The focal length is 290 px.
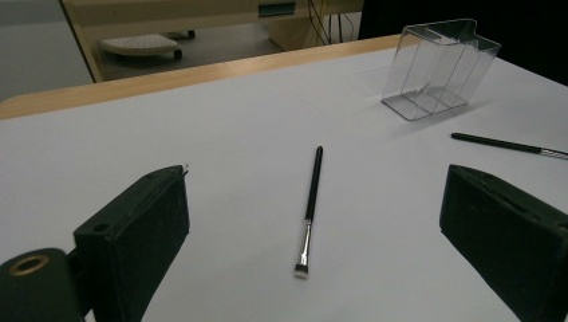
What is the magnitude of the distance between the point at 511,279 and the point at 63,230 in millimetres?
279

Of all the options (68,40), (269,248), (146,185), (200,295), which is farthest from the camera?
(68,40)

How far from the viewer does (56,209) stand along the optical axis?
240 millimetres

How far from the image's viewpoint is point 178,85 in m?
0.438

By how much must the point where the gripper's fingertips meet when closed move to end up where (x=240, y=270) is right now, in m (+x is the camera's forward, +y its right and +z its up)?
(0.100, -0.042, -0.073)

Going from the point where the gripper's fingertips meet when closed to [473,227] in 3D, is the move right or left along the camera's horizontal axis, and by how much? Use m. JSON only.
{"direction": "right", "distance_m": 0.044}

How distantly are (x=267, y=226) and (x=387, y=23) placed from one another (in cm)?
142.5

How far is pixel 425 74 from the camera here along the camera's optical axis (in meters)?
0.337

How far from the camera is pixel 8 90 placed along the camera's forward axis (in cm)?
111.2

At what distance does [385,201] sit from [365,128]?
0.384ft

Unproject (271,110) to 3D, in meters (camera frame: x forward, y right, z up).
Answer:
(0.372, -0.017, 0.064)

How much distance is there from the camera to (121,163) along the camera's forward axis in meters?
0.285

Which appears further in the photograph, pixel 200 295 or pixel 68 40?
pixel 68 40

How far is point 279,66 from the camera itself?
0.506m

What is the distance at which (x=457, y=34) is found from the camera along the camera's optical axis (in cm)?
39.0

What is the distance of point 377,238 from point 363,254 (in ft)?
0.069

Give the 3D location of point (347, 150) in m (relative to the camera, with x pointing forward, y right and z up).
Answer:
(0.323, 0.070, 0.011)

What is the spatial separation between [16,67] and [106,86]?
1.023 metres

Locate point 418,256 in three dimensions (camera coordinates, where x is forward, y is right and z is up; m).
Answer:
(0.232, 0.107, -0.077)

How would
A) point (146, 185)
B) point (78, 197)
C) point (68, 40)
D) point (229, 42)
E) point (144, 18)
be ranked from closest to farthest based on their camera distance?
point (146, 185), point (78, 197), point (68, 40), point (144, 18), point (229, 42)

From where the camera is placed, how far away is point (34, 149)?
29.0 cm

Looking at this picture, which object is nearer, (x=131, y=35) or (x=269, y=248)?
(x=269, y=248)

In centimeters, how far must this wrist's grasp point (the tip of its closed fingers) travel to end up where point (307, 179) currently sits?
17.5

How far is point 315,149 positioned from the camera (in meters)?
0.322

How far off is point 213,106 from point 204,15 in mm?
1201

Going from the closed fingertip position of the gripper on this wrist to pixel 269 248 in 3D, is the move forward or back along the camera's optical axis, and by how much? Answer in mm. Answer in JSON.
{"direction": "forward", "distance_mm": 114}

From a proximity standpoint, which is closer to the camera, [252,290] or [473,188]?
[473,188]
